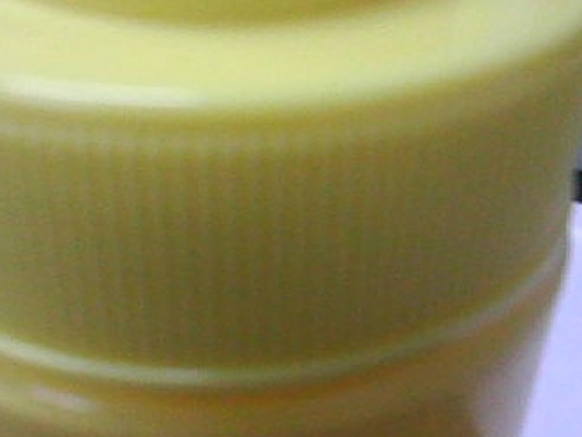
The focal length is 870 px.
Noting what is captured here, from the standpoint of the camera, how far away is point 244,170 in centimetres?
5.0

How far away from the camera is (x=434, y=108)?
0.180ft

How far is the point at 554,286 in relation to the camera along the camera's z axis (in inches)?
3.19

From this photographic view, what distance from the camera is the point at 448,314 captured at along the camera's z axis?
65mm

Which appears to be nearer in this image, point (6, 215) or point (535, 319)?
point (6, 215)

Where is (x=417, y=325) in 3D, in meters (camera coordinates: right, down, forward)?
(0.009, 0.008, 0.063)

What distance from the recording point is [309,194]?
2.04 inches

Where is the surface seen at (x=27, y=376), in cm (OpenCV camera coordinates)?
(-1.9, 1.1, 6.0)

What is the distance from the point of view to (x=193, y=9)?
56mm

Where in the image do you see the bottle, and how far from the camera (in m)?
(203,224), 0.051 m

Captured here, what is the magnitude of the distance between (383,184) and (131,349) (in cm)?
2.0

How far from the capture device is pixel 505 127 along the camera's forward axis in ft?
0.197

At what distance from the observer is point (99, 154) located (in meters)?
0.050

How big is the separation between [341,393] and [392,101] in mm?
21

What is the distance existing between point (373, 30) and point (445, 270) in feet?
0.056

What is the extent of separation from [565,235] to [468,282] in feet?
0.068

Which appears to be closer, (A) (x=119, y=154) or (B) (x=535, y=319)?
(A) (x=119, y=154)
